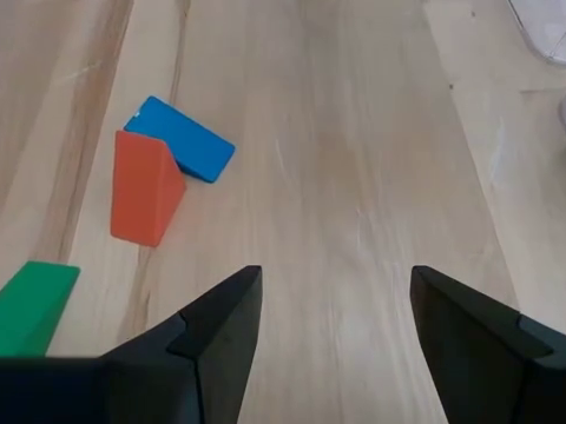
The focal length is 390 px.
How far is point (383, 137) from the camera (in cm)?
23.9
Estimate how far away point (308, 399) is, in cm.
17.0
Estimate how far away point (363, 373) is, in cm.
17.5
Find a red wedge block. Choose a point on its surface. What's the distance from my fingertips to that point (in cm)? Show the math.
Where the fingertips would meet: pixel (337, 278), depth ≈ 10.9 cm
Red wedge block: pixel (147, 177), depth ≈ 19.7 cm
Ahead = object depth − fingertip depth = 19.7 − 10.9 = 8.8 cm
Right of the fingertips ≈ -8.9 cm
Down from the fingertips ≈ -3.7 cm
Distance = √(ahead² + right² + down²) = √(8.8² + (-8.9)² + (-3.7)²) = 13.1 cm
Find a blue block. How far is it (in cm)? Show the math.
Position in the image: (202, 152)
Opposite edges: (137, 113), (223, 168)
Span in pixels = √((223 − 137)² + (168 − 113)²) = 102 px
True span ≈ 5.7 cm
Distance from the camera = focal length × true span ÷ span in pixels = 390 × 5.7 ÷ 102 = 21.8 cm
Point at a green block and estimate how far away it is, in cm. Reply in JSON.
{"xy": [8, 331], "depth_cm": 17.4}
